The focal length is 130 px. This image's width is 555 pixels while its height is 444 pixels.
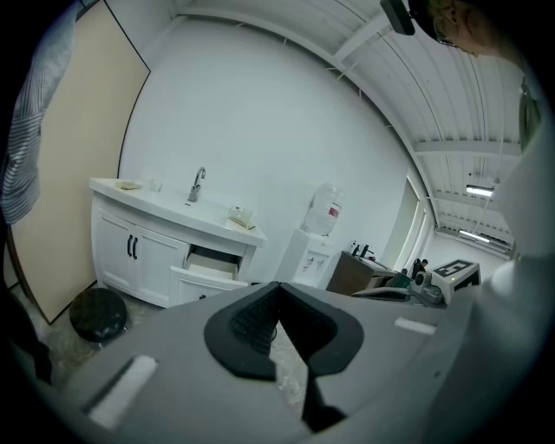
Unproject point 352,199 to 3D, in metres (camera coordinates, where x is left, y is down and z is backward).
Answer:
(-0.859, -0.255, -1.372)

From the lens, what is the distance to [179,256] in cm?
54.8

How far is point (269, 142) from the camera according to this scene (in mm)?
988

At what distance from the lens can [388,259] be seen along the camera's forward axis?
2027 mm

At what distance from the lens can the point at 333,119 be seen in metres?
1.11

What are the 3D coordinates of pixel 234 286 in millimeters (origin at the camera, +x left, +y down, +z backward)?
(159, 243, -443)

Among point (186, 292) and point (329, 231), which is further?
point (329, 231)

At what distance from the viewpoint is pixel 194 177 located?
880mm

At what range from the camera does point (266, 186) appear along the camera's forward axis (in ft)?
3.49

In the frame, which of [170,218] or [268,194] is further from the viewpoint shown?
[268,194]

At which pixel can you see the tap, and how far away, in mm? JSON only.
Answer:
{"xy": [196, 186], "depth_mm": 808}

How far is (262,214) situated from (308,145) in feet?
2.51

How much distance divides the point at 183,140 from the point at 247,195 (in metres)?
0.68

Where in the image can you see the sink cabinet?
(118, 274)

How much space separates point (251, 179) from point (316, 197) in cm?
57.8

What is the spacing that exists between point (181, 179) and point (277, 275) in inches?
46.89

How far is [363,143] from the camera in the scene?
1.28 meters

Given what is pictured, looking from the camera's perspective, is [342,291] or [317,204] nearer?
[317,204]

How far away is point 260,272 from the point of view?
121.7 cm
